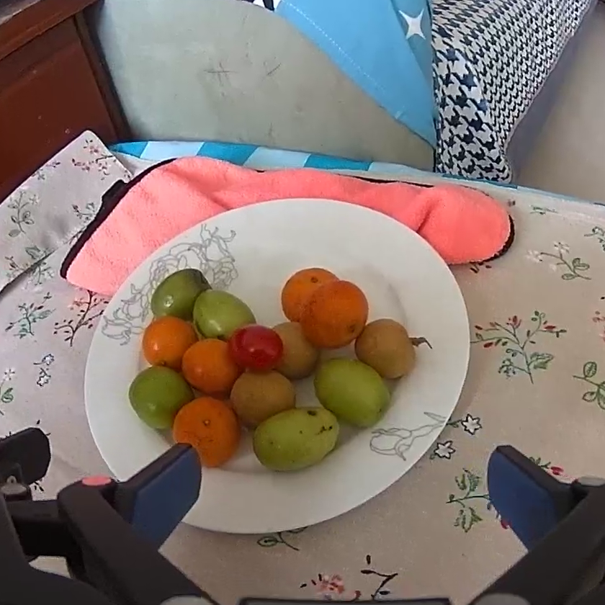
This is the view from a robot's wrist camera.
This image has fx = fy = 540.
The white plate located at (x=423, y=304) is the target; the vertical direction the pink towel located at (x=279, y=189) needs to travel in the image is down.
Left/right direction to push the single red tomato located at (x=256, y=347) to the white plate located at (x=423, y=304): right.
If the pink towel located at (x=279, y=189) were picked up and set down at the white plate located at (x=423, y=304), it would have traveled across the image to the right.
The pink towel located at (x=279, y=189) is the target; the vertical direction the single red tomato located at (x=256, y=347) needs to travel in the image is up.
